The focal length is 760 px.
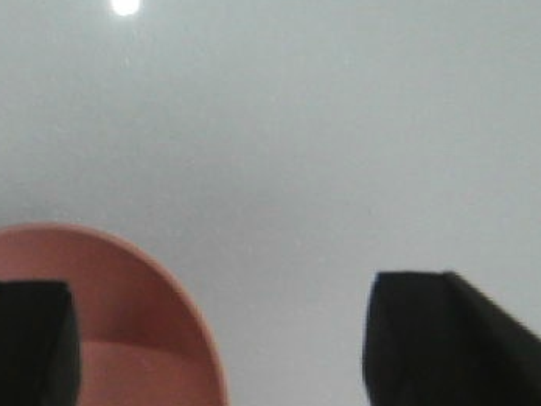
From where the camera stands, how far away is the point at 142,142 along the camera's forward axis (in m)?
0.349

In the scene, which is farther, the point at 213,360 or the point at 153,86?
the point at 153,86

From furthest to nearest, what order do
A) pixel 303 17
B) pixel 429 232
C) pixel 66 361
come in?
pixel 303 17, pixel 429 232, pixel 66 361

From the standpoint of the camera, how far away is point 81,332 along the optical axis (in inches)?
12.36

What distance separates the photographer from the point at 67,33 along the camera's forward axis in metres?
0.365

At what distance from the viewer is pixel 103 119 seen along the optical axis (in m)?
0.351

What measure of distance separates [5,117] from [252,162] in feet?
0.385

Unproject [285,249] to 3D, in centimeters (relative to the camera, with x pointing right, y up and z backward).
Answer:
(0.6, -2.1, -34.7)

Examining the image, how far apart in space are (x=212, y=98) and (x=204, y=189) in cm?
4.6

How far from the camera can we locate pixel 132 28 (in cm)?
37.0

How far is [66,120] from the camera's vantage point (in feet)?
1.142

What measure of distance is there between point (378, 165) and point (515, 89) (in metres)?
0.079

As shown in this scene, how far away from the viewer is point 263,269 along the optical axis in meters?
0.343

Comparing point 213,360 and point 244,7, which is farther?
point 244,7

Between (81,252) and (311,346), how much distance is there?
11.0cm

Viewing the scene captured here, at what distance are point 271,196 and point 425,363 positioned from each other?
257 millimetres

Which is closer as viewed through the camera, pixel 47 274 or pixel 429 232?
pixel 47 274

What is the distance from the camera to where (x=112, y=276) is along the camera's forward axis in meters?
0.298

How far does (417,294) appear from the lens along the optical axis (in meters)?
0.108

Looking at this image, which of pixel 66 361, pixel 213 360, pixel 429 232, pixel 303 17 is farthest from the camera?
pixel 303 17

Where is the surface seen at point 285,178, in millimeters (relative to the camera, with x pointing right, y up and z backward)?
(7, 12, -356)

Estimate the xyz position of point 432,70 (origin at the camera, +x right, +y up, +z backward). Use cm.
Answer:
(7.9, 6.5, -38.0)

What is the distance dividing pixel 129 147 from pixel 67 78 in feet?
0.156
